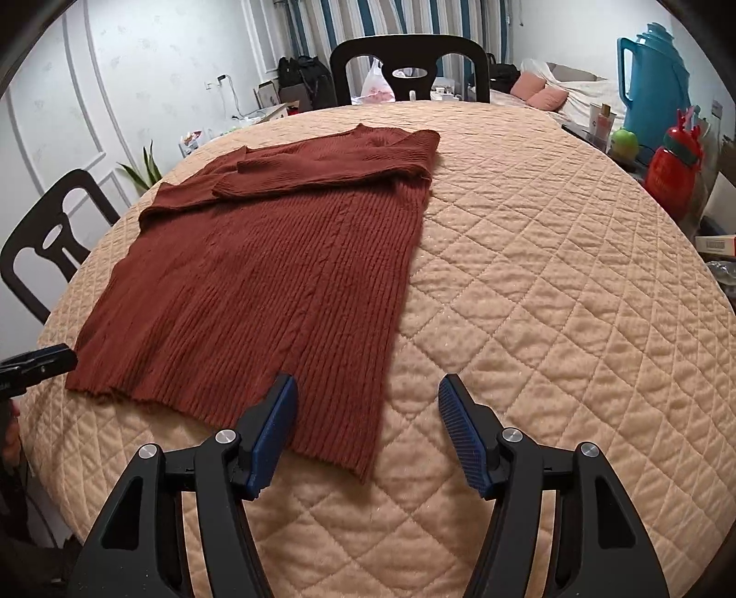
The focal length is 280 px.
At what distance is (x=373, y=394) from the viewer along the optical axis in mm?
118

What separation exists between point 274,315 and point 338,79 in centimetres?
67.6

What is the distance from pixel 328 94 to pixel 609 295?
13.539 feet

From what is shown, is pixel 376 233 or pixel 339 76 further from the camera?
pixel 339 76

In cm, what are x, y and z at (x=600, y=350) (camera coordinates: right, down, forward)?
(12.9, 2.3, 11.5)

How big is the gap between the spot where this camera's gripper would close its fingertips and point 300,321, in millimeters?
47

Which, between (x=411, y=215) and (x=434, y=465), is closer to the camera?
(x=434, y=465)

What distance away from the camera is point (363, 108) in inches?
18.66

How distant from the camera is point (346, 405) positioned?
11.6 centimetres

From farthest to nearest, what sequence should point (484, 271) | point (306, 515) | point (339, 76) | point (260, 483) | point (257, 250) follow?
point (339, 76)
point (257, 250)
point (484, 271)
point (306, 515)
point (260, 483)

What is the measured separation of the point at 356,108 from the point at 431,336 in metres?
0.549

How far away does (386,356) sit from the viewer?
0.426ft

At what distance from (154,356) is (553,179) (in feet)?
1.250

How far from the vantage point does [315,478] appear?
0.103 m

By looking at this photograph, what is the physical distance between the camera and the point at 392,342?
0.442 feet

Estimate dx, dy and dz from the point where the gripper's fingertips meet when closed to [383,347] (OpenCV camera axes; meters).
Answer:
(0.008, -0.018, 0.003)

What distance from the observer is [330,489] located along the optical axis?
10.0cm

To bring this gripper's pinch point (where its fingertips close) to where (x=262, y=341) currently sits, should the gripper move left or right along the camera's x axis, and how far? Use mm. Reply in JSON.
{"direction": "left", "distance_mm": 54}

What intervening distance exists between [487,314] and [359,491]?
107 millimetres

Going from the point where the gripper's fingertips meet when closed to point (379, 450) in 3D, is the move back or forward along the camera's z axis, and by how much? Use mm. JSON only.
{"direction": "back", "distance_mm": 21}

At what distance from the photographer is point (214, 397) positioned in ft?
0.398

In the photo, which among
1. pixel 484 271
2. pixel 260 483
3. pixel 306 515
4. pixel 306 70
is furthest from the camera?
pixel 306 70

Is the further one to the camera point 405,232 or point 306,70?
point 306,70

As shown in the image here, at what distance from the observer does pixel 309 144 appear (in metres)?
0.338

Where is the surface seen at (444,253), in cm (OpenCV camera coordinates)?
(5.0, -3.5, 17.4)

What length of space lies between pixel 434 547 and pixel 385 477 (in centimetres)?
3.8

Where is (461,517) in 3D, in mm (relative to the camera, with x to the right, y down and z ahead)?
(38, 83, 84)
